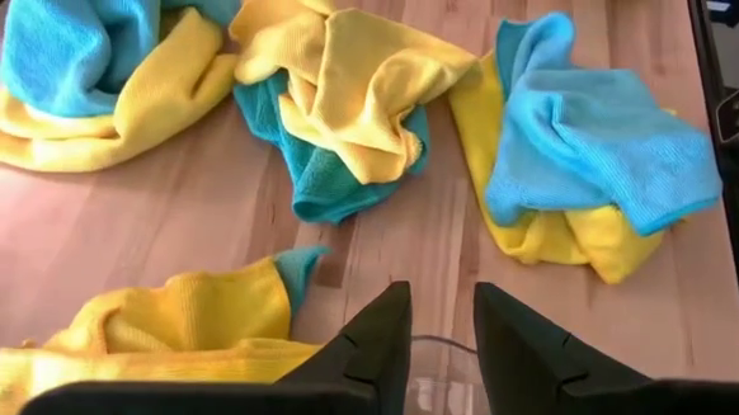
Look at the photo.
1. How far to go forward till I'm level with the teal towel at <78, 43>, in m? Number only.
0.237
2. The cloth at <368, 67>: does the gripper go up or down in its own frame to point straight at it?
up
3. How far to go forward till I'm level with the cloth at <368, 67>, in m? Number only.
0.258
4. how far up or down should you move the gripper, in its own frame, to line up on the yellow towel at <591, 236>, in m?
0.051 down
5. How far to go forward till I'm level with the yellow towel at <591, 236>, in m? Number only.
0.187
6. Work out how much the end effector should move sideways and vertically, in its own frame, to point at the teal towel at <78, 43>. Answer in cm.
25.9 to the left; 8.4 up
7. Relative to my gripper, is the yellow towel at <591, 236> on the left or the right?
right
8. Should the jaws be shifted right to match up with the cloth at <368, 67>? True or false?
false
